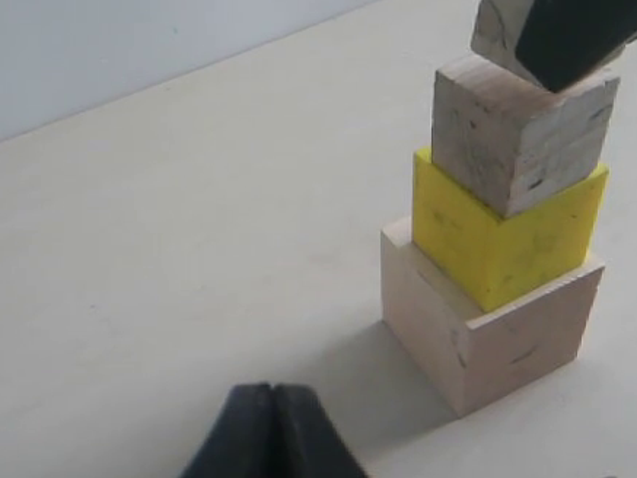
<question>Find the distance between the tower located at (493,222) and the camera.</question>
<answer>305 mm.</answer>
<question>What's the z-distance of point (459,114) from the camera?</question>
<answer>297 mm.</answer>
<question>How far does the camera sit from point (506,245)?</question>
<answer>315 mm.</answer>
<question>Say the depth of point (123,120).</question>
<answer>617 mm.</answer>
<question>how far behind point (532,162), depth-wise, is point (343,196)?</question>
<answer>242 mm.</answer>
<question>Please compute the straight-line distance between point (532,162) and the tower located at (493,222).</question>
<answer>31 mm.</answer>
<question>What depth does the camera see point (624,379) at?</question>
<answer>407 mm.</answer>
